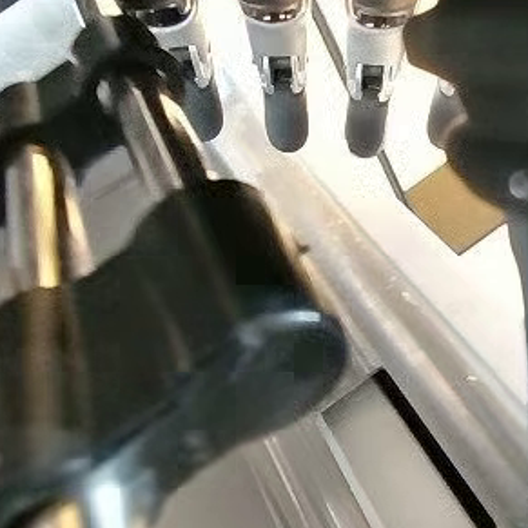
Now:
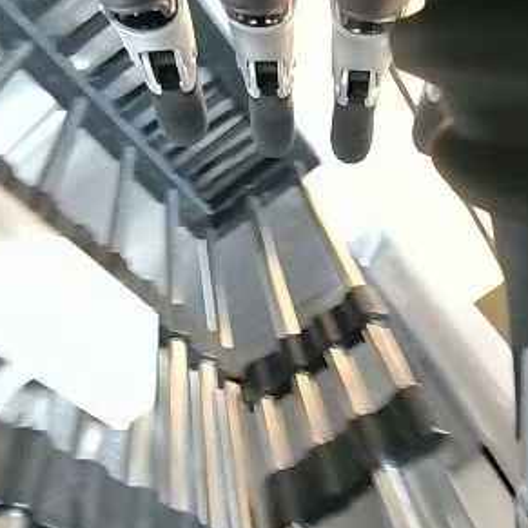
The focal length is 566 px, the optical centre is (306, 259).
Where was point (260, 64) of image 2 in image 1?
moved
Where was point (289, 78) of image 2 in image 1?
moved
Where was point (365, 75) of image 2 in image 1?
moved
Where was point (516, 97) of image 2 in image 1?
on the gripper
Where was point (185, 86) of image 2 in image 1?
moved
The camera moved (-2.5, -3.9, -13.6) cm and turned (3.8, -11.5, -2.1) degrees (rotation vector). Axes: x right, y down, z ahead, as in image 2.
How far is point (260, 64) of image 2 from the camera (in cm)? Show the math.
Same point in image 1: it moved, so can't triangulate
Estimated depth: about 15.3 cm
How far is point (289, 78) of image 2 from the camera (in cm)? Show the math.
Same point in image 1: it moved, so can't triangulate
Estimated depth: about 16.2 cm
